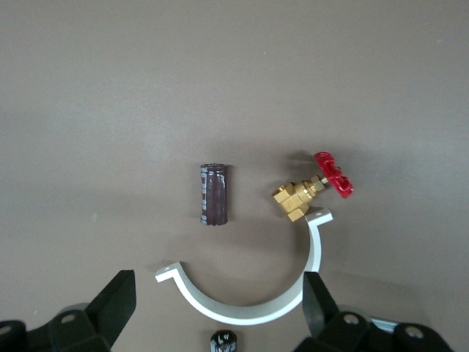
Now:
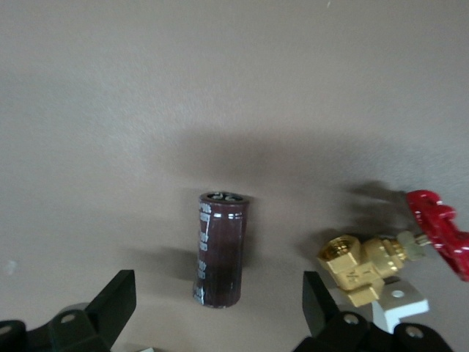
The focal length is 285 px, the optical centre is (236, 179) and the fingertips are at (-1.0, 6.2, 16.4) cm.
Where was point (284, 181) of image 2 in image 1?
[248, 154]
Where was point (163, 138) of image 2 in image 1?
[177, 135]
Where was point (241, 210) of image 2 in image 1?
[223, 169]
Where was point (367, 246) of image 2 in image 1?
[296, 187]
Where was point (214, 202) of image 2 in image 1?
[208, 167]
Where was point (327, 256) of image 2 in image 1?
[274, 193]
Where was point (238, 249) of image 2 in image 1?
[223, 191]
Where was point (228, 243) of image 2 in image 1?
[217, 188]
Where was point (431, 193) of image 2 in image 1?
[325, 153]
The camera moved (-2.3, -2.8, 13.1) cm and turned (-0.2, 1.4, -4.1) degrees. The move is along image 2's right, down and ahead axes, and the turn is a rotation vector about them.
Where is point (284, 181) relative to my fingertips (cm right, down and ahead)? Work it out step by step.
Same point in image 1: (248, 154)
Lens distortion: small
Corrected for the turn = (248, 154) rotated by (0.2, -1.4, 4.1) degrees = (243, 154)
Shift in x = 243 - 284 = -41 px
Pixels from centre = 243 - 236 = 7 px
Depth = (focal length * move right - pixels from centre * move ahead) / shift = (285 * (-2.3) - 7 * 13.1) / (-41) = (-655.5 - 91.7) / (-41) = -747.2 / (-41) = 18.2 cm
Right of the camera = (x - centre x) * depth / focal length = (284 - 236) * 18.2 / 285 = 3.1 cm
Down from the camera = (y - centre y) * depth / focal length = (181 - 179) * 18.2 / 285 = 0.1 cm
From the fingertips = (right, down, depth) - fingertips = (3.1, 0.1, 18.2) - (-1.0, 6.2, 16.4) = (4.1, -6.1, 1.8) cm
Between the fingers? no
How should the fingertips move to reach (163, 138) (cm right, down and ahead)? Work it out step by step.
Same point in image 1: (177, 135)
Lens distortion: small
Corrected for the turn = (177, 135) rotated by (0.2, -1.4, 4.1) degrees = (173, 129)
Shift in x = 173 - 163 = 10 px
Pixels from centre = 173 - 236 = -63 px
Depth = (focal length * move right - pixels from centre * move ahead) / shift = (285 * (-2.3) - (-63) * 13.1) / 10 = (-655.5 - (-825.3)) / 10 = 169.8 / 10 = 17.0 cm
Right of the camera = (x - centre x) * depth / focal length = (163 - 236) * 17.0 / 285 = -4.4 cm
Down from the camera = (y - centre y) * depth / focal length = (138 - 179) * 17.0 / 285 = -2.4 cm
From the fingertips = (right, down, depth) - fingertips = (-4.4, -2.4, 17.0) - (-1.0, 6.2, 16.4) = (-3.4, -8.6, 0.6) cm
Between the fingers? no
